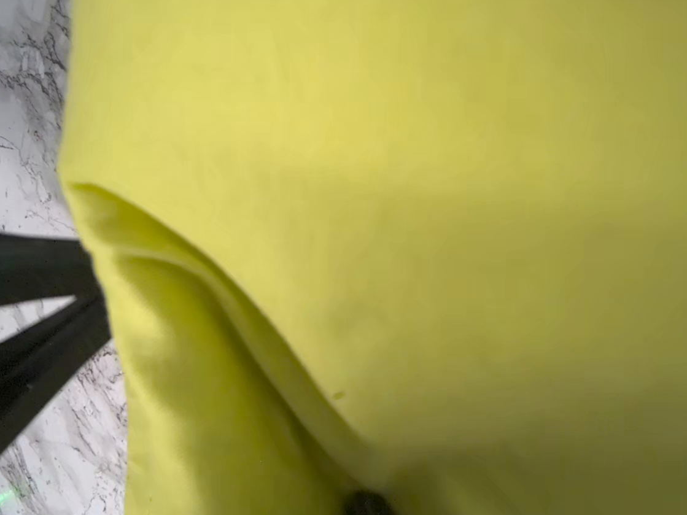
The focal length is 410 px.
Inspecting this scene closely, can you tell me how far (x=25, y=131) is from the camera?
0.711ft

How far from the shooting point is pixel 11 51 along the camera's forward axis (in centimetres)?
21.7

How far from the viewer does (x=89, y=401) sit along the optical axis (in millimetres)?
205

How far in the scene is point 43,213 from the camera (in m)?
0.21

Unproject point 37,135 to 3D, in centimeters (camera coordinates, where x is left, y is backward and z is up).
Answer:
(17.2, -21.1, 6.4)

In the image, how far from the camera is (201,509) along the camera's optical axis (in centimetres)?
6.5

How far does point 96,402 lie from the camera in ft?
0.66

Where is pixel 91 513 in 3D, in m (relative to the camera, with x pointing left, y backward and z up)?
(0.148, -0.212, -0.141)

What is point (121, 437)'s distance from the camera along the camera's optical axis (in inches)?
7.67

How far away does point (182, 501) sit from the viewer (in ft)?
0.21

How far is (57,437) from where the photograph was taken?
22.4 cm
